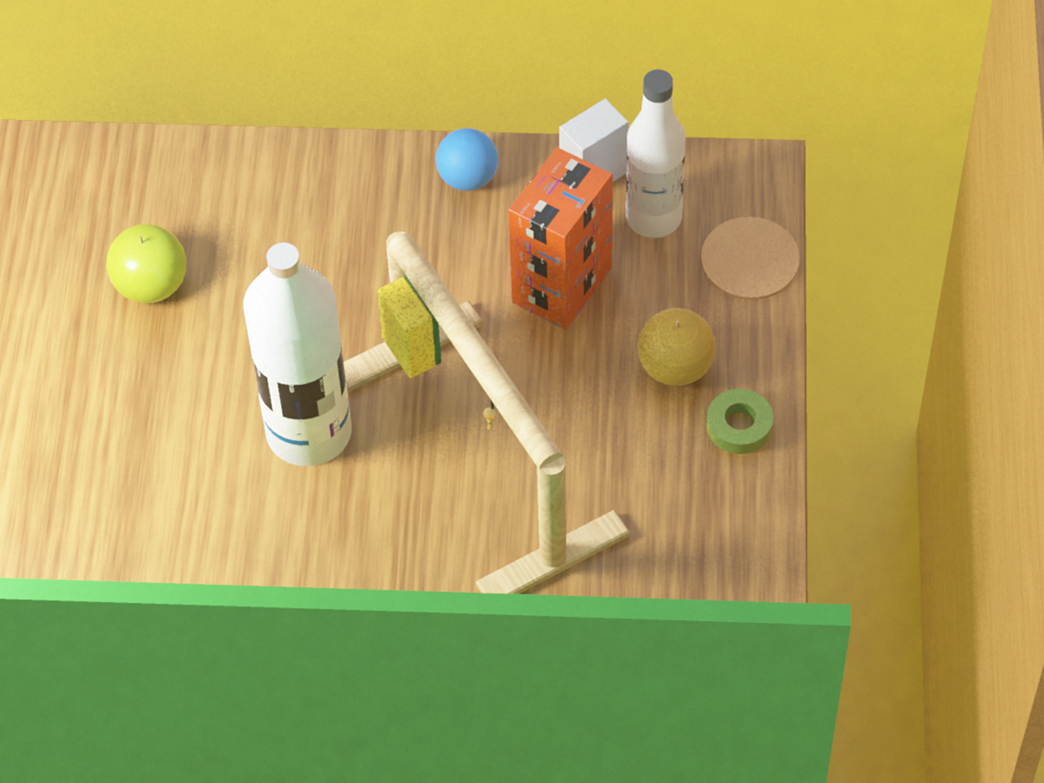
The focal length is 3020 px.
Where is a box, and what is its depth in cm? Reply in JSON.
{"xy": [561, 237], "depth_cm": 300.9}
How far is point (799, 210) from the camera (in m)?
3.23
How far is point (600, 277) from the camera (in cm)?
316.8
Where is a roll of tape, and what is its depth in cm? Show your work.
Position in the image: (732, 435)
Edges: (707, 421), (772, 421)
Size in the image = 772 - 707 = 65 px
True size ≈ 6.5 cm
Depth = focal length · true size / size in the image = 3020 · 6.5 / 65 = 302.0 cm
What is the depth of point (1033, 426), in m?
2.66
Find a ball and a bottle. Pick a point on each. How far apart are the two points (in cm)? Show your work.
Ball: at (466, 159), depth ≈ 319.4 cm
Bottle: at (297, 359), depth ≈ 289.9 cm
Difference across the image ≈ 26.6 cm
Depth difference = 319.4 - 289.9 = 29.5 cm
Straight-line distance = √(difference across the image² + depth difference²) = √(26.6² + 29.5²) = 39.7 cm
